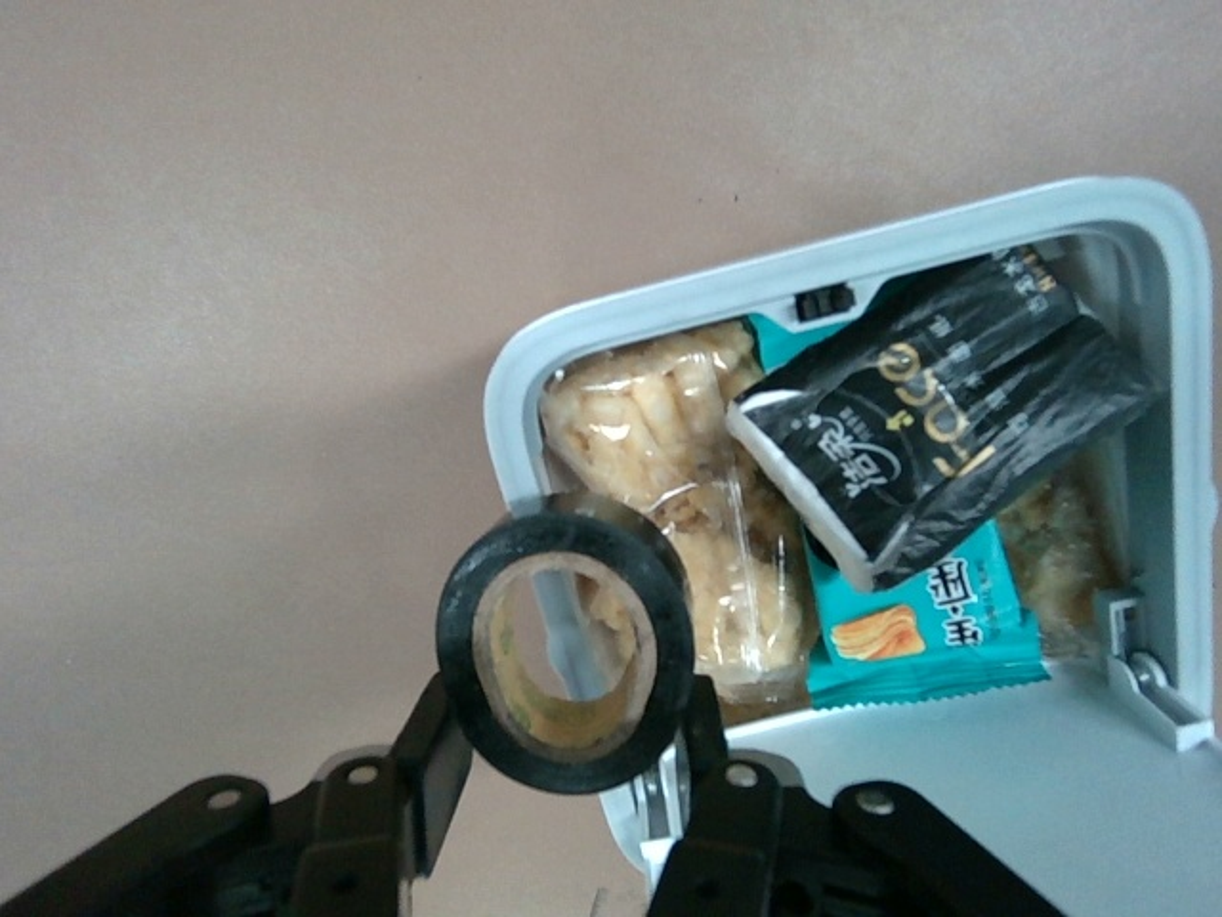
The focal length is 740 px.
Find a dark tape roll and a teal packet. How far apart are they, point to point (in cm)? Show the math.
Dark tape roll: at (558, 746), depth ≈ 14.4 cm
Teal packet: at (951, 631), depth ≈ 18.9 cm
Offset across the image ≈ 9.8 cm
Depth offset = 18.9 − 14.4 = 4.5 cm
Distance = √(offset across the image² + depth offset²) = √(9.8² + 4.5²) = 10.8 cm
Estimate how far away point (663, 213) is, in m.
0.254
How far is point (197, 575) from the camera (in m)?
0.290
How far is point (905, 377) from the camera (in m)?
0.161
